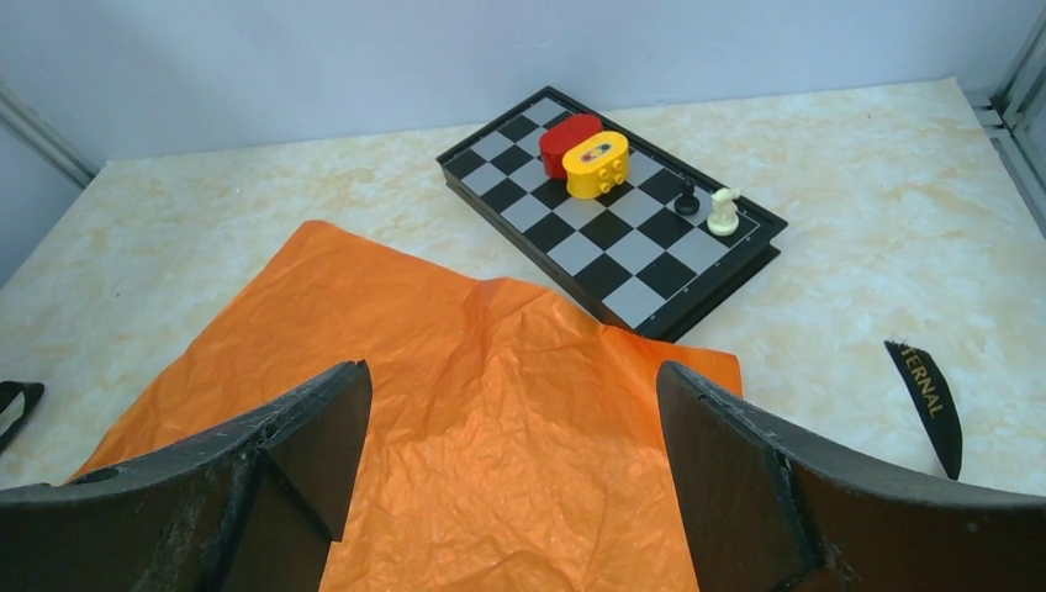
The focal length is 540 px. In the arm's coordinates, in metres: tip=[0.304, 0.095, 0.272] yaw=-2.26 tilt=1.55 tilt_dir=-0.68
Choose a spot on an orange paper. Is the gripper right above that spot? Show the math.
Orange paper: pixel (513, 498)
Spot straight below the gripper: (600, 576)
Offset right in the picture: about -0.057 m
Offset up in the picture: about 0.053 m
Picture right, in the arm's axes = (cos(yaw), sin(yaw)) = (cos(-2.26), sin(-2.26)) = (-0.636, -0.772)
Picture up, in the arm's axes = (-sin(yaw), cos(yaw)) = (0.772, -0.636)
Move = offset right * picture right + offset up * picture up = -0.057 * (-0.636, -0.772) + 0.053 * (0.772, -0.636) = (0.077, 0.010) m
Goal = tip + move = (0.304, 0.095) + (0.077, 0.010) = (0.381, 0.105) m
Distance to move = sqrt(0.077^2 + 0.010^2) = 0.078 m
Lined up (within 0.02 m)? 0.078 >= 0.02, so no
